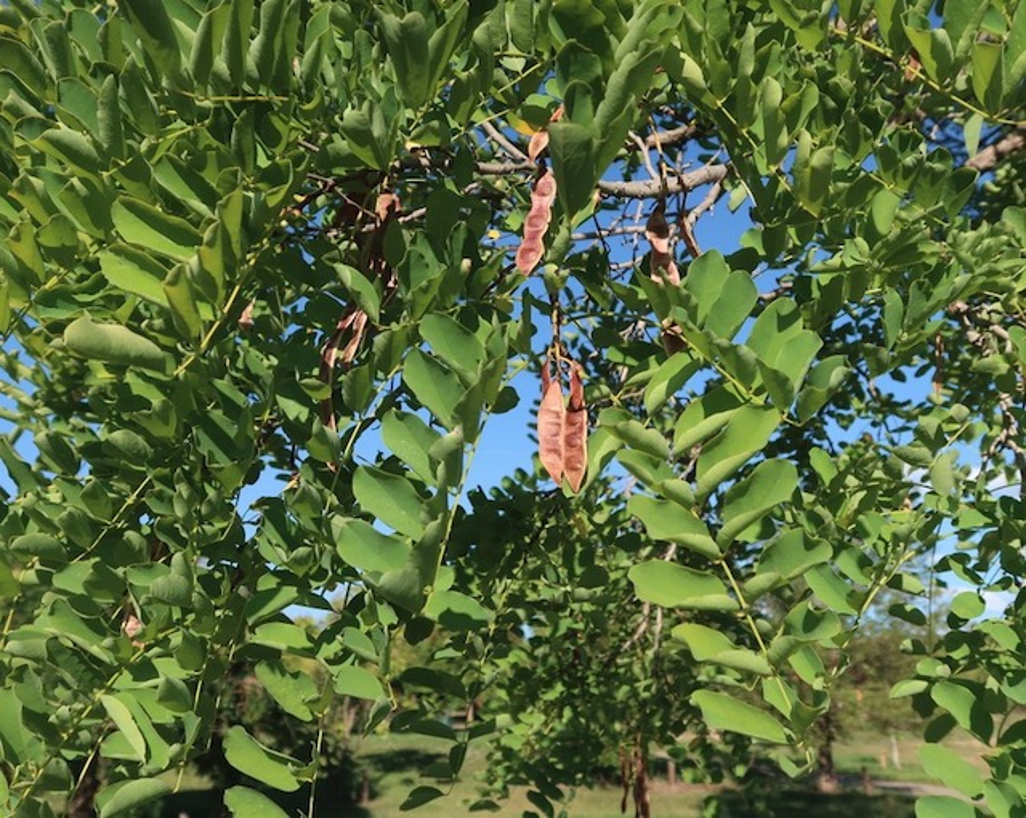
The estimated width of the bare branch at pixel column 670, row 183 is 0.4 inches.
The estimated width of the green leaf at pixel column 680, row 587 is 0.8 inches.
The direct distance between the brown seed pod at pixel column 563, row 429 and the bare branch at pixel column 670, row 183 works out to 12.8 inches.
